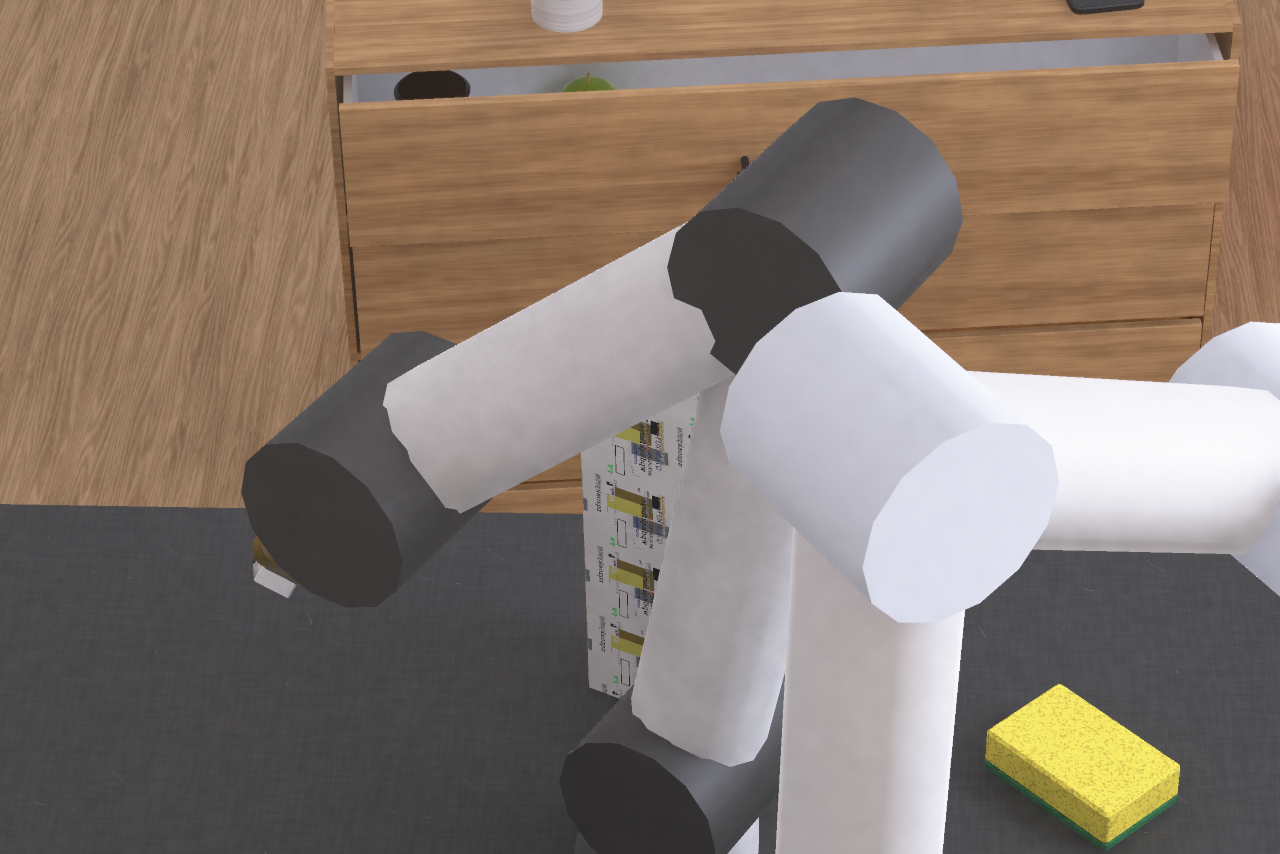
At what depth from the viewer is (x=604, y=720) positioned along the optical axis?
2.10 meters

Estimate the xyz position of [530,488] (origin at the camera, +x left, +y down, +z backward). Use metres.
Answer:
(0.113, 0.063, -3.686)

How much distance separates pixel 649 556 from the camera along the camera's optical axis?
7.321 feet

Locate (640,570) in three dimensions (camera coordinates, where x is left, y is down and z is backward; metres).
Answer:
(0.000, 0.090, -2.243)

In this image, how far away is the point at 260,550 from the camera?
2.10 metres

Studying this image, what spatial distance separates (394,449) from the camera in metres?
1.91

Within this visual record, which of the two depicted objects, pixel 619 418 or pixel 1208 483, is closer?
pixel 1208 483

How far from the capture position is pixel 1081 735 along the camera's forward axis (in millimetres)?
2243

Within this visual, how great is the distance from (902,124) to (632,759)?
43.4cm

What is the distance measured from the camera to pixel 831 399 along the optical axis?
161.6 cm

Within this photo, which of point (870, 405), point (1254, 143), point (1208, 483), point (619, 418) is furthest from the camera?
point (1254, 143)

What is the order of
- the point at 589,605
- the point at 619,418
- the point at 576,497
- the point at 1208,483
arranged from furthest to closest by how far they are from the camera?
the point at 576,497, the point at 589,605, the point at 619,418, the point at 1208,483

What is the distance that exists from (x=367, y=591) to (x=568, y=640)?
0.45 m

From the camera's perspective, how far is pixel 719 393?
1882mm

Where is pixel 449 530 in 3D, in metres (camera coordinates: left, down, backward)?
(0.103, 0.056, -1.945)

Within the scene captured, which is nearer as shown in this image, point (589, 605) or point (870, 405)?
point (870, 405)

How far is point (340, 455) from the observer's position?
1.89 meters

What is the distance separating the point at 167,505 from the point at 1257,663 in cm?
184.4

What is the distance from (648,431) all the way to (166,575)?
1.401ft

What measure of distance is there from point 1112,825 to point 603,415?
51.2cm

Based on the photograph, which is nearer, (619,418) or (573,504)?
(619,418)

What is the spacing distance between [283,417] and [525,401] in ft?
7.24

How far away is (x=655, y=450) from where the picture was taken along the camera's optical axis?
85.65 inches
